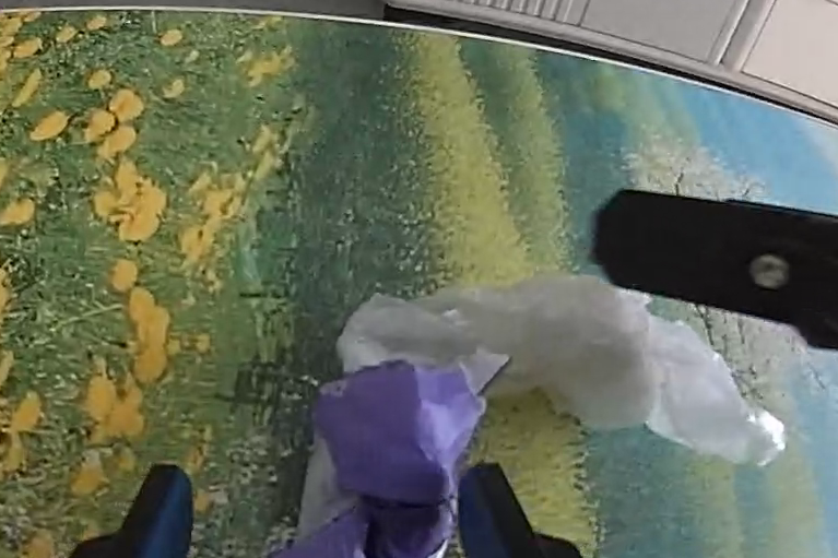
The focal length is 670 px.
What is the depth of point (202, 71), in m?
0.25
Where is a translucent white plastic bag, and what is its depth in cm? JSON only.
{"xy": [575, 339], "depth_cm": 15.1}
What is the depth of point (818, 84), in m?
1.00
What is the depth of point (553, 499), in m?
0.16
